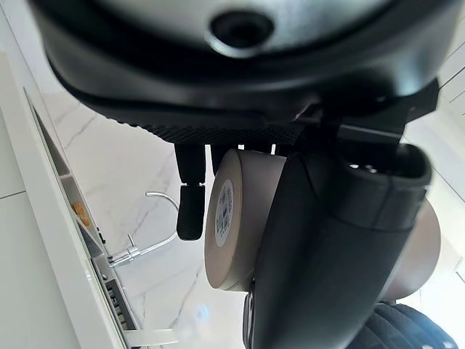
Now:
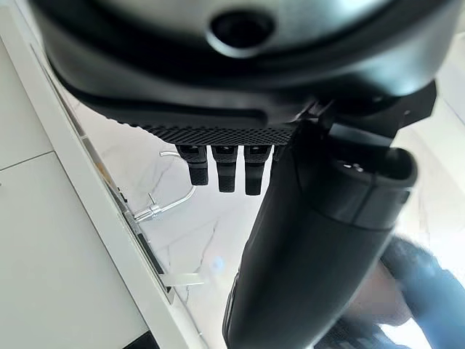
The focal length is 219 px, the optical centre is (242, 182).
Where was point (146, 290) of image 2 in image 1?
out of view
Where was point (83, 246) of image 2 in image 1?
[39, 296]
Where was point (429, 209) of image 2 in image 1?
hidden
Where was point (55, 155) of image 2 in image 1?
[26, 196]
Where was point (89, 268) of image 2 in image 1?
[42, 323]
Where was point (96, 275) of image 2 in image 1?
[49, 332]
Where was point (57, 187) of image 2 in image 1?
[22, 228]
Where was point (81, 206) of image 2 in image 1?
[44, 251]
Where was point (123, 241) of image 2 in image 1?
[84, 292]
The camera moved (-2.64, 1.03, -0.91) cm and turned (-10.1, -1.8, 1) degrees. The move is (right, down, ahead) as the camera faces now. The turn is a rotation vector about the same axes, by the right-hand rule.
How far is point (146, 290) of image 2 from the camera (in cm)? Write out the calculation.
Match in image 1: out of view, so can't triangulate
Depth by eye ≈ 38.1 cm
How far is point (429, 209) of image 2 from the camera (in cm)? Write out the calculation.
Match in image 1: hidden, so can't triangulate
Depth by eye ≈ 95.3 cm
